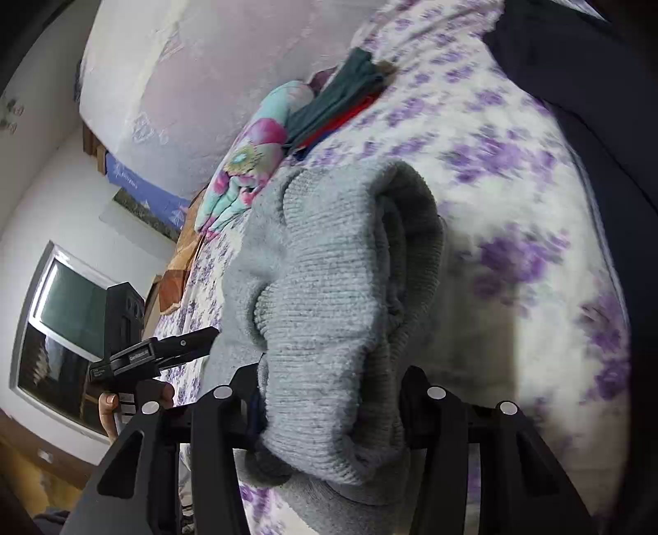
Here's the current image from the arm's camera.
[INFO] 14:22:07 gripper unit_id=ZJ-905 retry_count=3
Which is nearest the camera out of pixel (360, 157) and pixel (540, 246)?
pixel (540, 246)

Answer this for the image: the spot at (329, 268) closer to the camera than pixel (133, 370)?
yes

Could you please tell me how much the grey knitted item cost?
I'm sorry, but the photo can't tell me what the grey knitted item cost.

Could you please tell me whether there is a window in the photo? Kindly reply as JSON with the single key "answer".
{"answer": "yes"}

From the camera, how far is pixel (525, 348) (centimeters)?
around 9 centimetres

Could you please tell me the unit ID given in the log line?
The unit ID in the log line is ZJ-905.

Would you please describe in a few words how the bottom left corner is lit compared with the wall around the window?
Darker than the wall

